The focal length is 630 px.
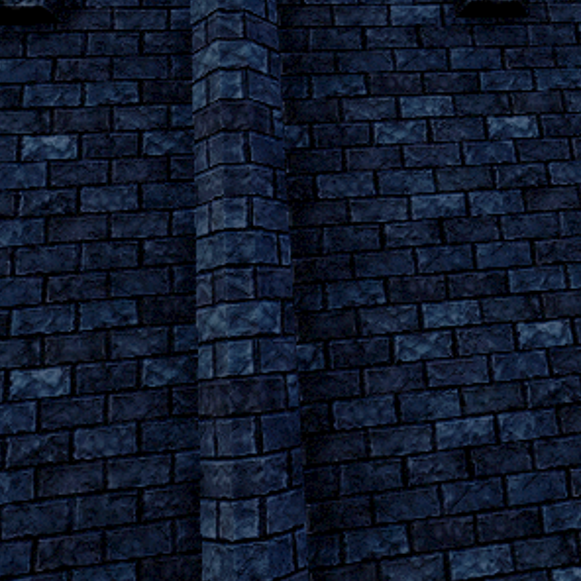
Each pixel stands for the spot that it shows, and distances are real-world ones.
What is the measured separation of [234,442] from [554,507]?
6.99 ft

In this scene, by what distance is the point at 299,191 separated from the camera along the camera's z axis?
168 inches

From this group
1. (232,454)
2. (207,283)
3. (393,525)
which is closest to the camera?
(232,454)

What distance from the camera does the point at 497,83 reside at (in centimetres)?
433

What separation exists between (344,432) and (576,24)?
347 cm

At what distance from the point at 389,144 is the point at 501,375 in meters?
1.75

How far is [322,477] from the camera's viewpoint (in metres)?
4.02

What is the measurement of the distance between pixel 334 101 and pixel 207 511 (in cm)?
270

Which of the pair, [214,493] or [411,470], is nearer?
[214,493]

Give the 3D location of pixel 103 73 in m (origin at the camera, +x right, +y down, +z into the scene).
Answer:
(-1.26, -1.51, 4.45)

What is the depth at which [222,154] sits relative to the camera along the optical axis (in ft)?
11.3

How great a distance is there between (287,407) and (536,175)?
2.40m

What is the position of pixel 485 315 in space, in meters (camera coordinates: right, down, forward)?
(1.32, 0.16, 4.10)

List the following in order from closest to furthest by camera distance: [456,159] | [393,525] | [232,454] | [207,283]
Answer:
1. [232,454]
2. [207,283]
3. [393,525]
4. [456,159]

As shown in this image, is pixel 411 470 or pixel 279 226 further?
pixel 411 470

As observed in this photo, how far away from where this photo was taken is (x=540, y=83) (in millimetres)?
4311

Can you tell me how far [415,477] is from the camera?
157 inches

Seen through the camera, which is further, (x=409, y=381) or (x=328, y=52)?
(x=328, y=52)

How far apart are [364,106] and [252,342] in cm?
199

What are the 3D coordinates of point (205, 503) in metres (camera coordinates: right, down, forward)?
(-0.38, 1.02, 3.37)

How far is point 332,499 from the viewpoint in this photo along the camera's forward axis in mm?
4002

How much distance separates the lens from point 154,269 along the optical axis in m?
4.25

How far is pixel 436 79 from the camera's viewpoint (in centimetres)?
435
